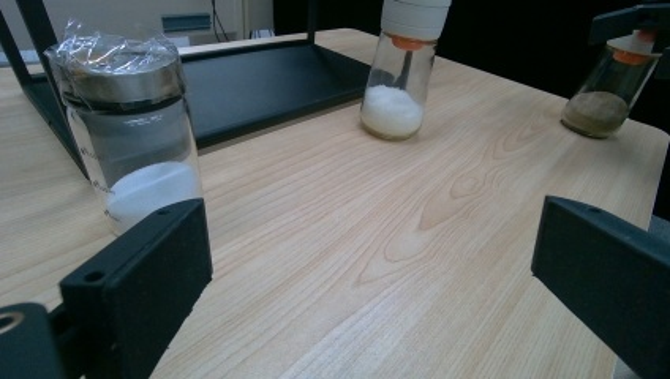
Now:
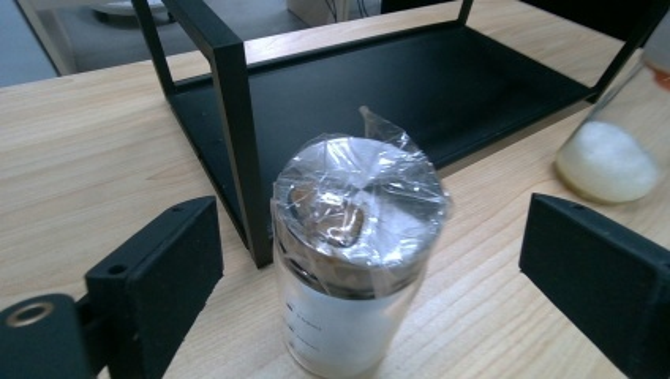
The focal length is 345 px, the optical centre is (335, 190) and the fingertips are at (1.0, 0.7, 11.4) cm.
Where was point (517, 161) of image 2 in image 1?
[335, 120]
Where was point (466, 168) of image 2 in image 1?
[293, 125]
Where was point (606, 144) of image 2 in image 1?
[384, 96]
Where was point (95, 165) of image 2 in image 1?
out of view
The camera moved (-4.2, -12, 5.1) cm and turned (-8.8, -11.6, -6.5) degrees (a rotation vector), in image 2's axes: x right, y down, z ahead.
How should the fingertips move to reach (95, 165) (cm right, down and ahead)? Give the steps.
Match in image 1: out of view, so can't triangulate
Depth ~ 26.3 cm
Right of the camera ~ -18.5 cm
Down from the camera ~ -1.9 cm
Offset = (right, down, depth) - fingertips = (-18.5, -1.9, 26.3) - (1.0, 0.7, 11.4) = (-19.5, -2.6, 14.9) cm
Is that point where the fingertips would close? no
